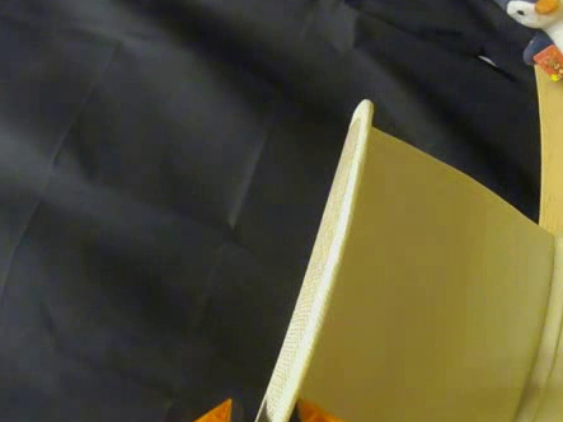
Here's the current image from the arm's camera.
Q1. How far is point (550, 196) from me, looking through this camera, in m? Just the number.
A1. 0.488

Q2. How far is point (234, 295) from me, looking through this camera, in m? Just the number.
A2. 0.744

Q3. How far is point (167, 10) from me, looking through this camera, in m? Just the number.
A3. 0.774

